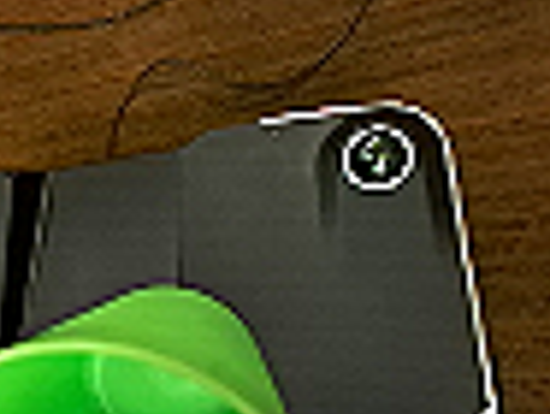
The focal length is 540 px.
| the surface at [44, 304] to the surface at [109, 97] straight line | 0.409m |
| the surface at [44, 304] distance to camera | 0.537m |
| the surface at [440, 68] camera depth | 0.745m |
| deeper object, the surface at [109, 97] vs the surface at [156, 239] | The surface at [109, 97] |
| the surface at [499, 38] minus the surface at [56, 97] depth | -0.117m |
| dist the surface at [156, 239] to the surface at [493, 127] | 0.451m |
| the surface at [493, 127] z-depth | 0.718m |
